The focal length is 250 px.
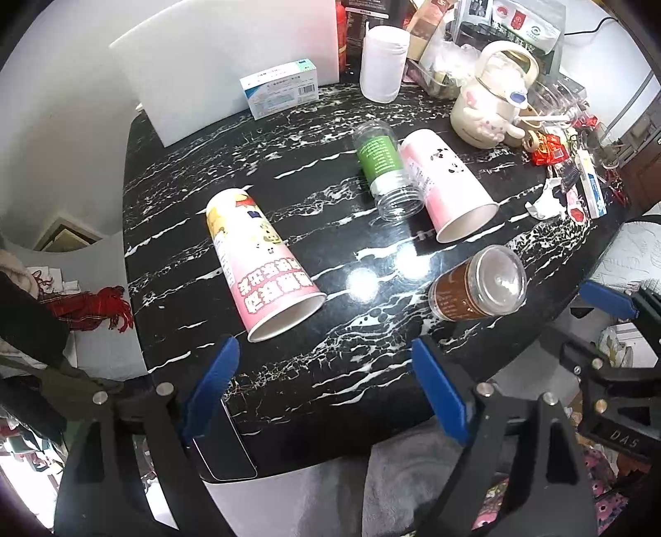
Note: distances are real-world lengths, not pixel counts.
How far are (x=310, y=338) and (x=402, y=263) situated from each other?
0.142m

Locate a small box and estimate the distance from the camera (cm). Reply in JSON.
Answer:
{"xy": [281, 87], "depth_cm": 32.9}

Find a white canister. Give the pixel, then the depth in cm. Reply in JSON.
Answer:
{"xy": [382, 62], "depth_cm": 29.3}

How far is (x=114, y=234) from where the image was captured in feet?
2.160

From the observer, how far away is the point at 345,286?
0.978 ft

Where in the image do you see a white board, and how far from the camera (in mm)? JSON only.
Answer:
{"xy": [231, 62], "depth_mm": 289}

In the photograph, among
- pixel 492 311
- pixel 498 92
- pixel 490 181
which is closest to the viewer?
pixel 492 311

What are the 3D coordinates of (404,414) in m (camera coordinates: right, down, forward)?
(0.094, 0.180, 0.256)

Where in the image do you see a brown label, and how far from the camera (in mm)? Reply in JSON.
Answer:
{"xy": [456, 293], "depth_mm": 208}

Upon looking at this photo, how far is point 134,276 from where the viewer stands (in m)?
0.313

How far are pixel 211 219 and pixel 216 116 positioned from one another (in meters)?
0.251

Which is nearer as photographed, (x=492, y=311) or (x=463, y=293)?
(x=492, y=311)

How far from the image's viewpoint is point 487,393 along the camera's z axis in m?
0.066

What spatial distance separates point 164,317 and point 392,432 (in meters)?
0.334

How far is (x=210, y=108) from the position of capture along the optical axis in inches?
13.77

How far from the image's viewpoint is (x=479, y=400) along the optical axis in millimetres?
65

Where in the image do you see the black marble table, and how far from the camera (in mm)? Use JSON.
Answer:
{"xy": [289, 397], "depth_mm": 267}

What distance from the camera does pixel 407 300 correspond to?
0.291 metres

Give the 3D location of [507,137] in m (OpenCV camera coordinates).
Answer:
(0.331, -0.230, 0.332)

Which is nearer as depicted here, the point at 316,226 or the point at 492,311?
the point at 492,311

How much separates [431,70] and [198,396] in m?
0.525

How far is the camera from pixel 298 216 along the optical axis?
0.323 m

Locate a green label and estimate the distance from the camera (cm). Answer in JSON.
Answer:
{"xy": [382, 169], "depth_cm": 27.5}
